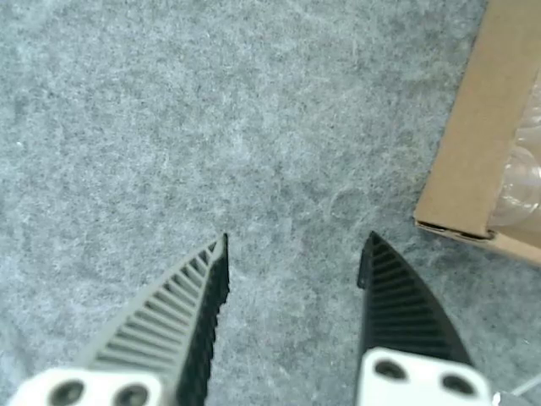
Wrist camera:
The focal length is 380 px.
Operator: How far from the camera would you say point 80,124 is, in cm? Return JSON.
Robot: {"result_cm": 16}
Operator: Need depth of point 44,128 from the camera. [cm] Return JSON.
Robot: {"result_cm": 16}
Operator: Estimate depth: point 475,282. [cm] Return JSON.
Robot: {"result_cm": 17}
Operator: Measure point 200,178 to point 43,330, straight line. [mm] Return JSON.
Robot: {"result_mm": 95}
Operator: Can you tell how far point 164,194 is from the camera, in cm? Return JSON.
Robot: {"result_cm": 16}
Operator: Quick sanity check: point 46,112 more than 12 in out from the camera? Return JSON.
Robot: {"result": false}
